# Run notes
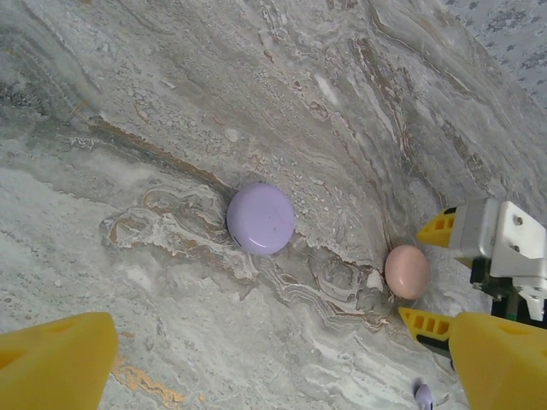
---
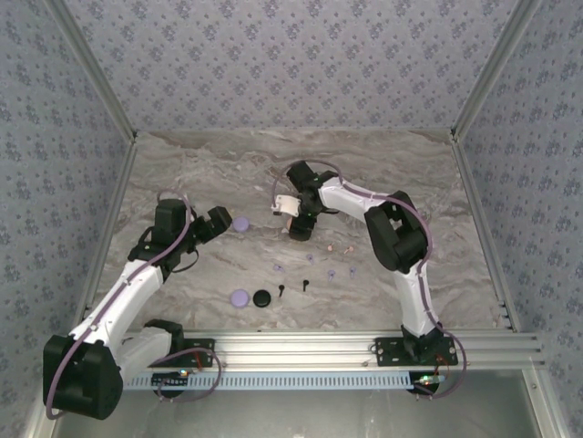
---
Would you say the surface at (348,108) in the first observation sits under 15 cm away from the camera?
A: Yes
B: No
B: No

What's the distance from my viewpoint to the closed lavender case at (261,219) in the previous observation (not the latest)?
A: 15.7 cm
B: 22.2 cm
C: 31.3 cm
B: 22.2 cm

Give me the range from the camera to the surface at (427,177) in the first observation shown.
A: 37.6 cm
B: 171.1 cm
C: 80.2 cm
A: 37.6 cm

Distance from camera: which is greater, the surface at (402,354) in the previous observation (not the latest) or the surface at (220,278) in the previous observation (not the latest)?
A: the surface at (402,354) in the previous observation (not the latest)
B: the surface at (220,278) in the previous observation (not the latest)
A: the surface at (402,354) in the previous observation (not the latest)

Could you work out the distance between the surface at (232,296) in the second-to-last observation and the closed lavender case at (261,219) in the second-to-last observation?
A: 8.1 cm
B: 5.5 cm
B: 5.5 cm

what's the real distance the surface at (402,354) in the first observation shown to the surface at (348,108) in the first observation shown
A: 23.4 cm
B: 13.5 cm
A: 23.4 cm

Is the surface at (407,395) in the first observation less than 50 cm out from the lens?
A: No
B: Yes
B: Yes

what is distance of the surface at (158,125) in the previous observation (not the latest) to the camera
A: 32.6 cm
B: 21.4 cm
B: 21.4 cm

